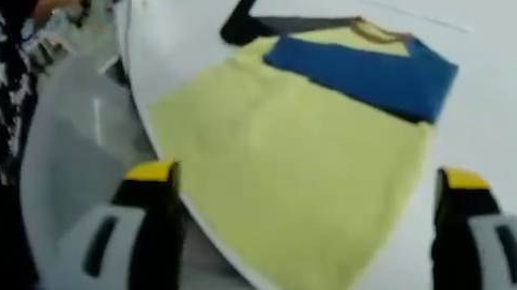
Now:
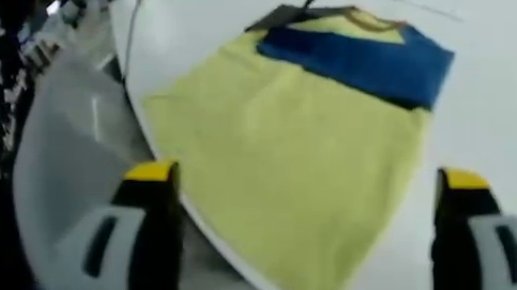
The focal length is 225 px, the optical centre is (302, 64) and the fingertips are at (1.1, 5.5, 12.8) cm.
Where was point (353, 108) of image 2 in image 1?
[358, 121]
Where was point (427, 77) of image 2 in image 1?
[431, 91]
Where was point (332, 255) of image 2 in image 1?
[334, 264]
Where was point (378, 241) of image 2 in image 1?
[380, 251]
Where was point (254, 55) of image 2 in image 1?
[261, 65]
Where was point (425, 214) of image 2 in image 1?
[426, 223]
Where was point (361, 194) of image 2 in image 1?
[363, 205]
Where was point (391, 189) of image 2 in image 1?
[393, 202]
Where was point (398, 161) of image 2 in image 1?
[401, 174]
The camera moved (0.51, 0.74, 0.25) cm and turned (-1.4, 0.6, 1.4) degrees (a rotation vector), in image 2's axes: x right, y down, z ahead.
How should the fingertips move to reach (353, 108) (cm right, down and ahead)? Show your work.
Match in image 1: (358, 121)
Lens distortion: small
Without the rotation = (358, 121) rotated by (1.4, -0.6, -1.4) degrees = (356, 114)
Parallax in y = 114 − 108 = 6 px, too small to triangulate
Estimated depth ≈ 26.0 cm
Right of the camera ≈ 6.1 cm
Down from the camera ≈ 5.3 cm
From the fingertips = (right, down, depth) − fingertips = (6.1, 5.3, 26.0) − (1.1, 5.5, 12.8) = (5.0, -0.2, 13.2) cm
Between the fingers? no
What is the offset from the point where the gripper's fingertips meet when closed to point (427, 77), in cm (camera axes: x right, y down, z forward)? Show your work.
Match in image 1: (431, 91)
Lens distortion: too large to triangulate
Estimated depth ≈ 27.7 cm
Right of the camera ≈ 17.2 cm
Down from the camera ≈ 1.9 cm
From the fingertips = (right, down, depth) − fingertips = (17.2, 1.9, 27.7) − (1.1, 5.5, 12.8) = (16.1, -3.6, 14.9) cm
Between the fingers? no
